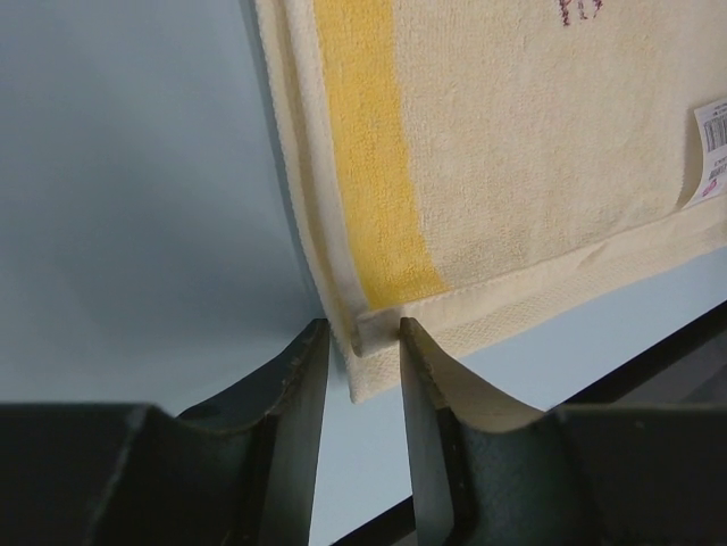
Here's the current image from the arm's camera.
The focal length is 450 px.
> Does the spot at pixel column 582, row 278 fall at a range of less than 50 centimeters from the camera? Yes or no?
yes
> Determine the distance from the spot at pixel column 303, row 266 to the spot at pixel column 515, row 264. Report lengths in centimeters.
8.9 centimeters
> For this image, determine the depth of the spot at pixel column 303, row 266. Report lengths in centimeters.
14.5 centimeters
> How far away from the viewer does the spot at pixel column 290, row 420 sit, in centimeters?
7.8 centimeters
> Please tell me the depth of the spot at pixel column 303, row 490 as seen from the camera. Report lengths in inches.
3.7 inches
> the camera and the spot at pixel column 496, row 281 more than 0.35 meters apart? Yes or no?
no
